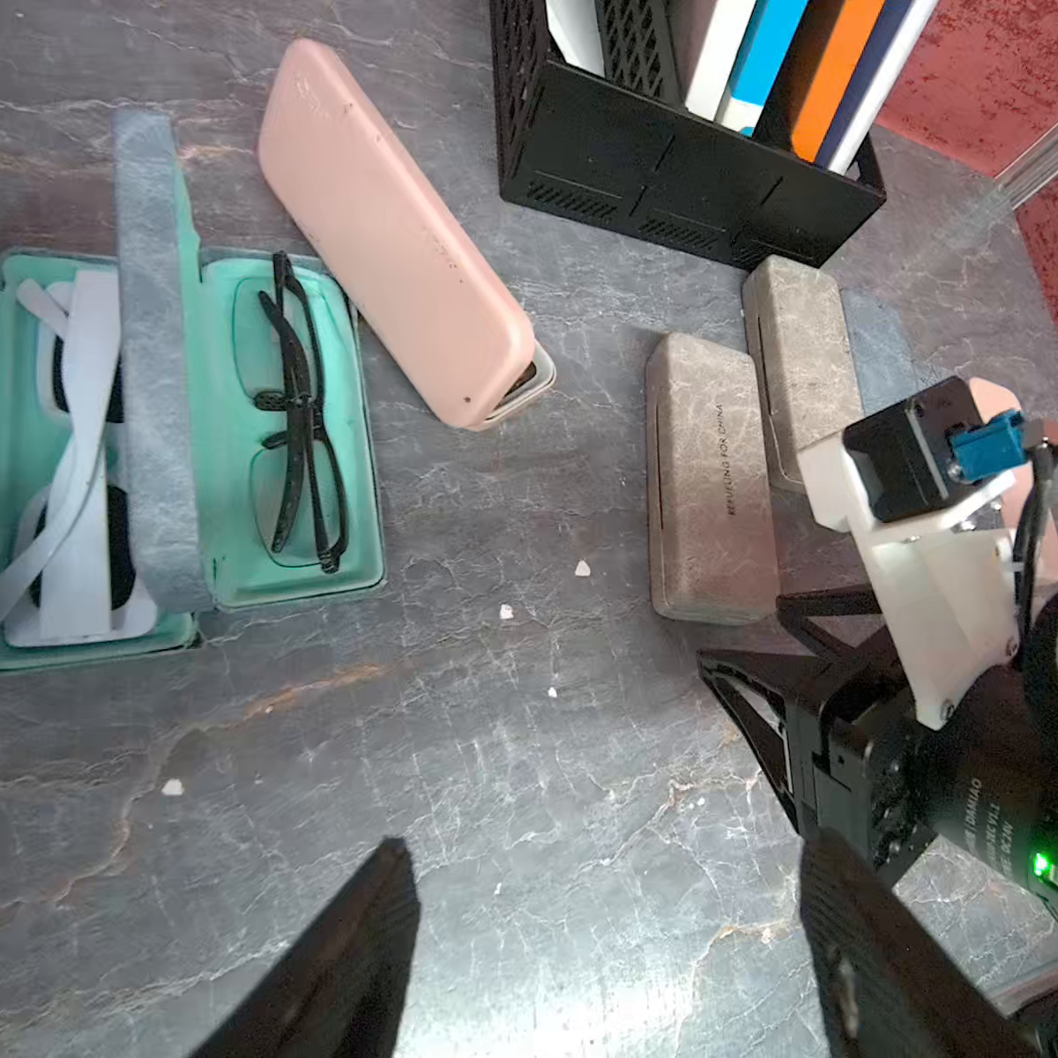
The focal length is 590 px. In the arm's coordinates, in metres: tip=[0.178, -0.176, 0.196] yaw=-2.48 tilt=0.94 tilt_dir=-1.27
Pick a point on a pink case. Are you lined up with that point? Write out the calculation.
Pink case: pixel (396, 240)
Spot straight below the gripper: (421, 815)
Error right in the image ≈ -0.045 m
Error up in the image ≈ 0.222 m
Image right, in the arm's axes = (cos(yaw), sin(yaw)) = (cos(-2.48), sin(-2.48)) = (-0.789, -0.614)
Image up, in the arm's axes = (-sin(yaw), cos(yaw)) = (0.614, -0.789)
Move = error right × image right + error up × image up = -0.045 × (-0.789, -0.614) + 0.222 × (0.614, -0.789) = (0.172, -0.148) m
New position = tip + move = (0.178, -0.176) + (0.172, -0.148) = (0.350, -0.324) m
Length of the move = √(0.172² + (-0.148)²) = 0.227 m
Lined up (within 0.02 m)? 0.227 ≥ 0.02, so no
